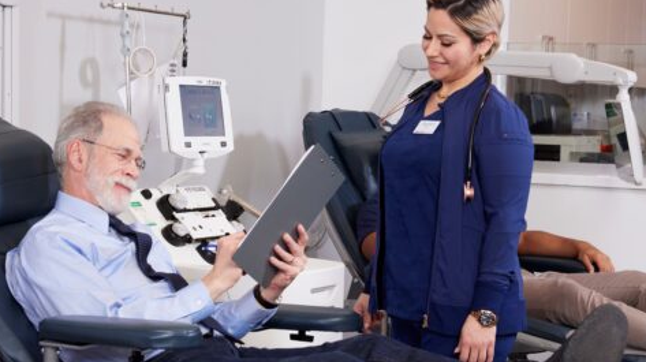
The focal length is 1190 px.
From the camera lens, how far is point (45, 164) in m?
2.48

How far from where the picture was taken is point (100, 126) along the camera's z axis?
7.71ft

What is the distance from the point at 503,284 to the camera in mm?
2336

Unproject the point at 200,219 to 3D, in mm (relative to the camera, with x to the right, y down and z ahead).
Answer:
(-330, 103, 3198)

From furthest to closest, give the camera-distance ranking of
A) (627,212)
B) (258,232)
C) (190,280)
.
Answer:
(627,212), (190,280), (258,232)

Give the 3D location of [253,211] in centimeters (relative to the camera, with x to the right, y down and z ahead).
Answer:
(-20, 8, 336)

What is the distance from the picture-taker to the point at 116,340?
1.98 meters

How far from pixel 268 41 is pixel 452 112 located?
73.4 inches

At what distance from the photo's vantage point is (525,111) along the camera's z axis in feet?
14.8

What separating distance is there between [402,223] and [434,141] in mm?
184

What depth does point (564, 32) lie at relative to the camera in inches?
219

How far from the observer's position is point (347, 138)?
358 centimetres

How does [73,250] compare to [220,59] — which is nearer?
[73,250]

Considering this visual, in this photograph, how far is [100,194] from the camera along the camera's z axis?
234cm

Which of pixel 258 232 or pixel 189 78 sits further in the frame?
pixel 189 78

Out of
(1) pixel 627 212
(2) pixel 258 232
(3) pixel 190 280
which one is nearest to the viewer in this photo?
(2) pixel 258 232

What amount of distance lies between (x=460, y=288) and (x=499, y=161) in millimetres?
263

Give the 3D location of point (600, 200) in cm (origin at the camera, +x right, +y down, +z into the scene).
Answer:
(92, 6, 396)

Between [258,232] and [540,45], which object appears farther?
[540,45]

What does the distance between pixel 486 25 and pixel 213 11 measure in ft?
5.42

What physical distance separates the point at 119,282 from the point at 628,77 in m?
2.00

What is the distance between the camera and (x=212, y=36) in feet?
12.7

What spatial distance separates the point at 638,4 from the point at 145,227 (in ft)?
17.2
